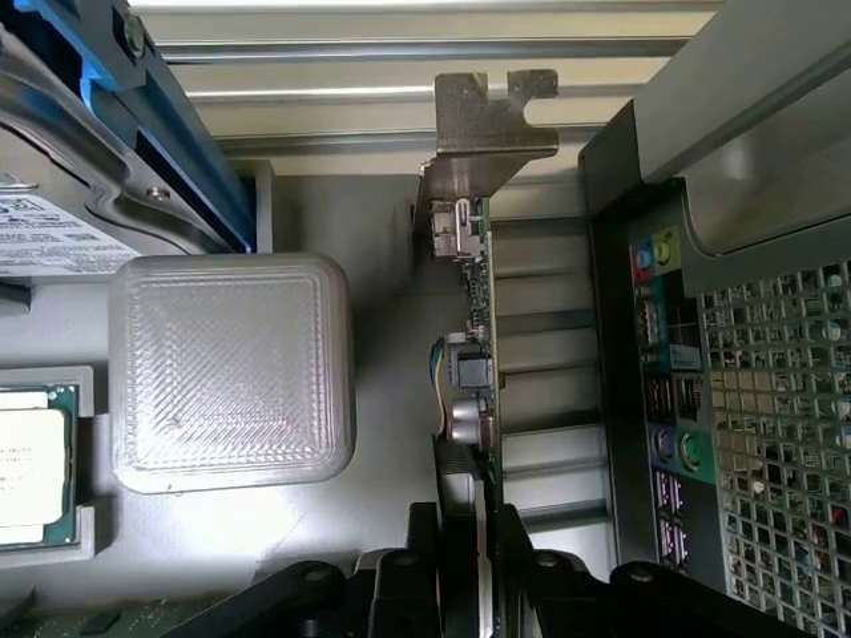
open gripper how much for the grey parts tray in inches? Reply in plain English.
Just about 1.1 in.

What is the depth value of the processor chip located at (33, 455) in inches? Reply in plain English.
Roughly 6.7 in from the viewpoint.

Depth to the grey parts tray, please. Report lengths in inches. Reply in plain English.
Somewhere near 2.4 in.

